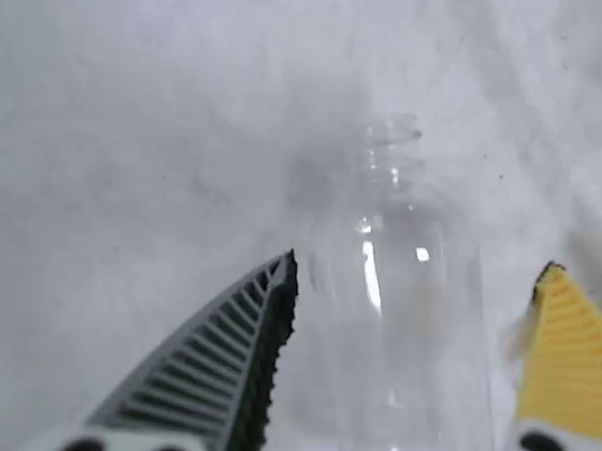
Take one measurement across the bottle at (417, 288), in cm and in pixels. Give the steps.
Real span ≈ 4.7 cm
Endpoints: (323, 297), (480, 283)
Span in the image = √((480 − 323)² + (297 − 283)²) = 158 px
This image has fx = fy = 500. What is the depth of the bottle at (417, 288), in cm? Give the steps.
Distance from the camera = focal length × real span ÷ span in the image = 500 × 4.7 ÷ 158 = 14.9 cm
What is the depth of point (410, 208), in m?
0.144
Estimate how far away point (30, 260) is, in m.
0.154
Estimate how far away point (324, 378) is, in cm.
15.9
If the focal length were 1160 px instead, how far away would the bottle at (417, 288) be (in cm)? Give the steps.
Distance from the camera = focal length × real span ÷ span in the image = 1160 × 4.7 ÷ 158 = 34.5 cm
